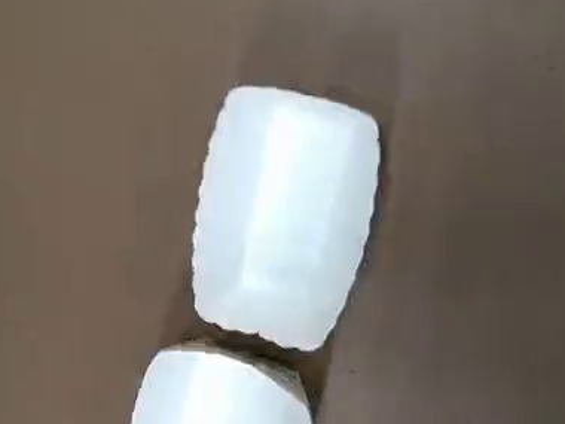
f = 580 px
I need to know: is the white boxes at pixel (286, 216) over 40 cm from the camera? -> no
Estimate how far the white boxes at pixel (286, 216) lies from the spot at pixel (162, 283) in the physical scene. In cm, please. Number only. -> 12.1
Can you tell how far the spot at pixel (439, 182) is from the camera (cm)? Number only. -> 30.7
what is distance of the spot at pixel (373, 60) to the camera
In cm, please. Number only. -> 29.8
Depth reading at the spot at pixel (495, 185) (cm)? Number only. -> 30.0
Is the spot at pixel (31, 326) more distant from the camera than 20 cm? -> yes
Estimate depth: the spot at pixel (162, 283). In cm, please. Number only. -> 36.6
